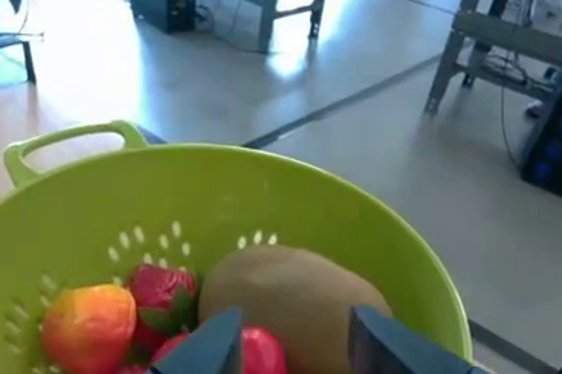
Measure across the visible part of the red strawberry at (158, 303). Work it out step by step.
Actual size: about 3.1 cm
Edges: (150, 351), (165, 269)
Apparent size = sqrt((165 - 150)^2 + (351 - 269)^2) = 83 px
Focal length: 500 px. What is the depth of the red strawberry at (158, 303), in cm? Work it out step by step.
Depth = focal length * actual size / apparent size = 500 * 3.1 / 83 = 18.7 cm
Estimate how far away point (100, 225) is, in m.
0.190
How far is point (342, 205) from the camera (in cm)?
19.2
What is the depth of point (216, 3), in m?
3.409
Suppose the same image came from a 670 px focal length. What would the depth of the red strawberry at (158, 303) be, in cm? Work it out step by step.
Depth = focal length * actual size / apparent size = 670 * 3.1 / 83 = 25.0 cm
